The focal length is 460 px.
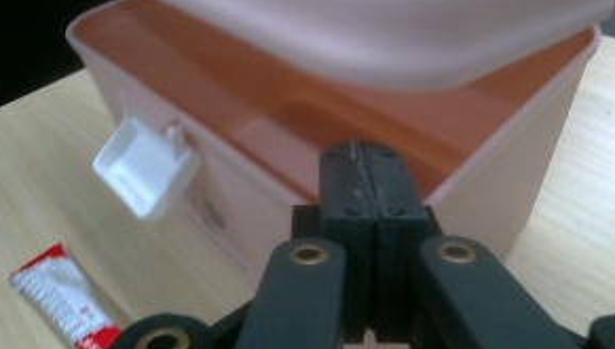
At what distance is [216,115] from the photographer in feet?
1.10

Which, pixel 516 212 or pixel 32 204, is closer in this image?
pixel 516 212

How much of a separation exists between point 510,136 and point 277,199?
78 millimetres

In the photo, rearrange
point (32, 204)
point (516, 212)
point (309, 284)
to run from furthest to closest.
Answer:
point (32, 204)
point (516, 212)
point (309, 284)

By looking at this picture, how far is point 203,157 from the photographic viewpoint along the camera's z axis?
173 mm

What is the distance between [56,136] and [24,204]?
0.07m

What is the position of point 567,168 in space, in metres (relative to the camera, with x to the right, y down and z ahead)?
(0.172, -0.004, 0.301)

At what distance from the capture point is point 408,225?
0.08 metres

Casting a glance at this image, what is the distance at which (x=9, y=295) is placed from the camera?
0.27 meters

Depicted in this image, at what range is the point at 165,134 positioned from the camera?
0.17 metres

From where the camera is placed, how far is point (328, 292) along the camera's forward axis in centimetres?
6.2

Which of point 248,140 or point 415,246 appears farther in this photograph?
point 248,140

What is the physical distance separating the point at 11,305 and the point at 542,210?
316mm

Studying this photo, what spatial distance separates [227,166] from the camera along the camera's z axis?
0.16 metres

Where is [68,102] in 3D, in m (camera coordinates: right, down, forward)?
(-0.216, -0.065, 0.413)

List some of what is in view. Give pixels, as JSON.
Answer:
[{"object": "box", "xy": [501, 180]}]

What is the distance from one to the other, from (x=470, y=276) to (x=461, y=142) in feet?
0.79

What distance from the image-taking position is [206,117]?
1.086ft
